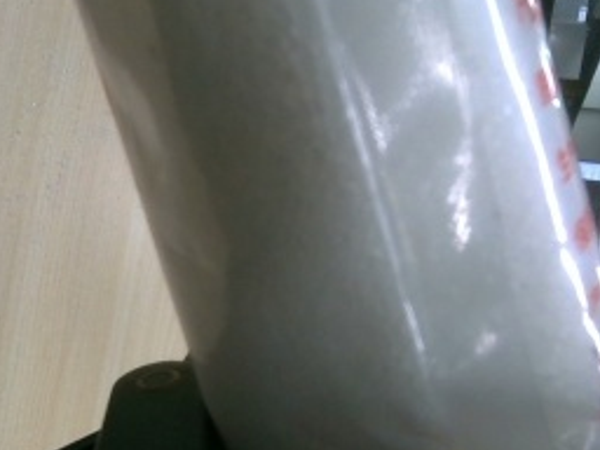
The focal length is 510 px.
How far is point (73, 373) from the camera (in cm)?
23.9
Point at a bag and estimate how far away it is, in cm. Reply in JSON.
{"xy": [378, 242], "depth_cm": 5.9}
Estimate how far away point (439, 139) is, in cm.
6.1
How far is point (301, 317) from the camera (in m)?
0.061
